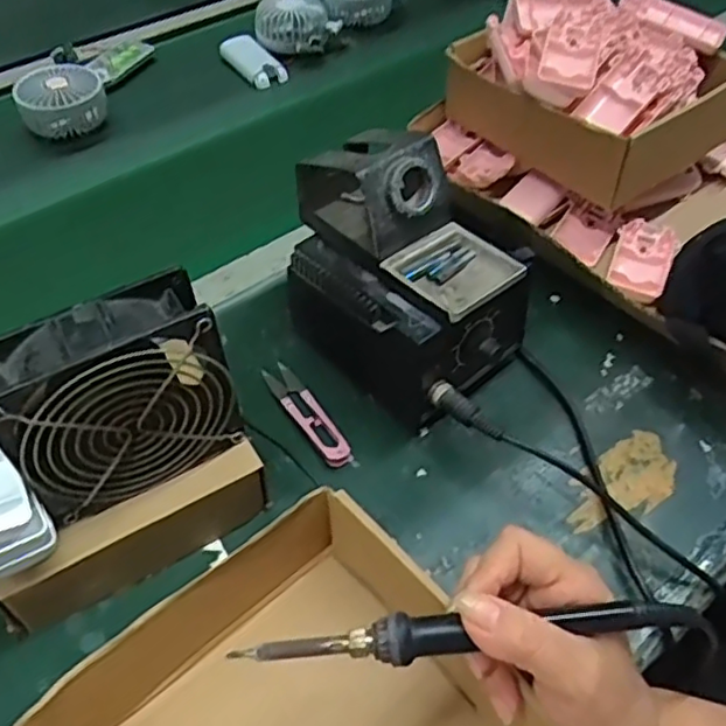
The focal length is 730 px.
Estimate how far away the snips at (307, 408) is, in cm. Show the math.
Opposite edges: (266, 370), (342, 467)
Physical span parallel to the image plane ~ 9.1 cm
Span in pixels = sqrt((342 - 266)**2 + (467 - 370)**2) = 123 px
Depth = focal length * physical span / span in pixels = 730 * 9.1 / 123 = 54.0 cm
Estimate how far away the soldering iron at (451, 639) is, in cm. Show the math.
Opposite edges: (227, 654), (712, 626)
Physical span parallel to the image plane ~ 22.1 cm
Span in pixels = sqrt((712 - 227)**2 + (654 - 626)**2) = 486 px
Depth = focal length * physical span / span in pixels = 730 * 22.1 / 486 = 33.2 cm
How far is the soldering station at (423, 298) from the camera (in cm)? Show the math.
Opposite edges: (304, 159), (473, 388)
Physical span parallel to the image plane ~ 20.0 cm
Span in pixels = sqrt((473 - 304)**2 + (388 - 159)**2) = 285 px
Depth = focal length * physical span / span in pixels = 730 * 20.0 / 285 = 51.2 cm
